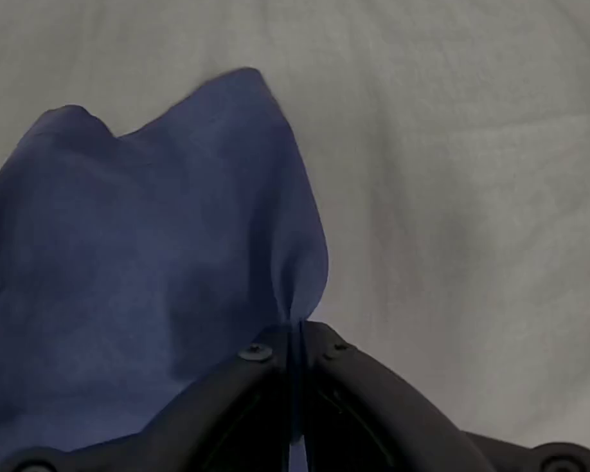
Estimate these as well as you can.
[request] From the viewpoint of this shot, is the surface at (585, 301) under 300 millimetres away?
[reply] yes
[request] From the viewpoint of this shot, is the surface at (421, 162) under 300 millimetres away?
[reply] yes
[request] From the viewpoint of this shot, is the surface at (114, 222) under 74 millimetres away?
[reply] no
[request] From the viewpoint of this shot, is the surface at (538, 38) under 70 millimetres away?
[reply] no
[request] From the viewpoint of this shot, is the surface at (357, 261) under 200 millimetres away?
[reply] yes
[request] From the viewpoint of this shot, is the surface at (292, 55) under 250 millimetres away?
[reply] yes
